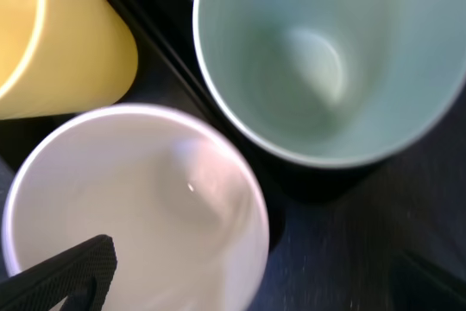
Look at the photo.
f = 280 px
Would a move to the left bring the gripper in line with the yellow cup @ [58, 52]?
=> Yes.
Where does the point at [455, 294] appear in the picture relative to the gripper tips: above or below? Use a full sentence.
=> In the picture, the point at [455, 294] is below the gripper tips.
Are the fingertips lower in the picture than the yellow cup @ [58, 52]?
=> Yes.
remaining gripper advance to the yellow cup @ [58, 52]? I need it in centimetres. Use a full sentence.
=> Along where the gripper points, the separation between its tips and the yellow cup @ [58, 52] is 1.9 cm.
